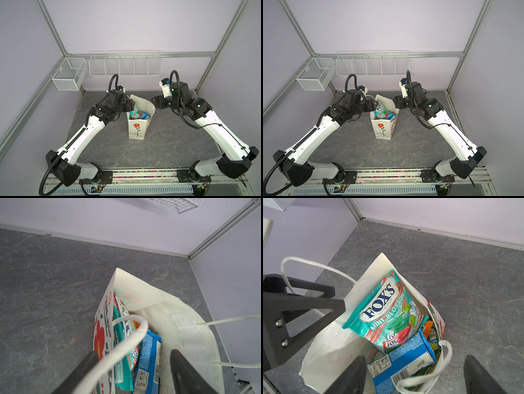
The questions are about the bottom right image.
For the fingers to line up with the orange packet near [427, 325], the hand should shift 0.03 m to the right.
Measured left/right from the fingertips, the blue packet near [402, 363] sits 0.02 m to the left.
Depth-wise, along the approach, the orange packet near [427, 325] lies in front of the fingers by 0.18 m.
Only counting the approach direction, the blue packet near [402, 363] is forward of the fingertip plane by 0.12 m.
